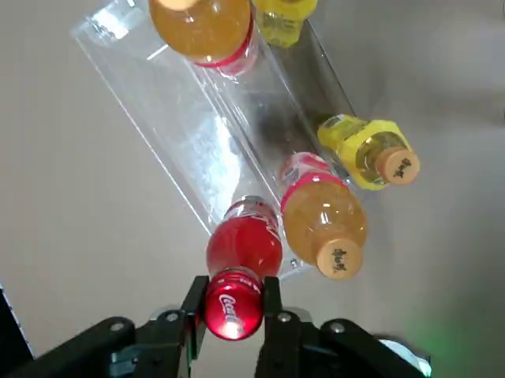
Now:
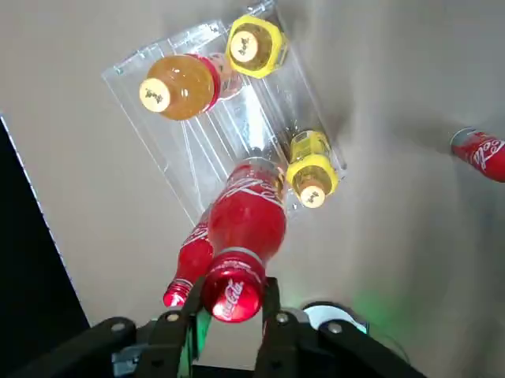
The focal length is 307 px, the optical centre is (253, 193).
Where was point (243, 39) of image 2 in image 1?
out of view
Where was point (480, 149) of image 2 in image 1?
out of view
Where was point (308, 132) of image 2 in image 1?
[338, 117]
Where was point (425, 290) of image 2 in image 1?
[493, 300]
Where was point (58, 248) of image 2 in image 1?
[15, 316]
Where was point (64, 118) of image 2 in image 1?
[18, 137]
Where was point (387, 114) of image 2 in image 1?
[427, 85]
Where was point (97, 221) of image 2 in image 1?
[68, 271]
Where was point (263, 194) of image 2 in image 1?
moved
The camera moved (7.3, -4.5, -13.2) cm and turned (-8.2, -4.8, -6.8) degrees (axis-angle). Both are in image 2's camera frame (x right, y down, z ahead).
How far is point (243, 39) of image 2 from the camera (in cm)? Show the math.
Same point in image 1: out of view, so can't triangulate
Depth by eye ≈ 30.2 cm
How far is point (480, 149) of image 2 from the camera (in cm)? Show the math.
Same point in image 1: out of view, so can't triangulate
Depth by eye ≈ 43.9 cm
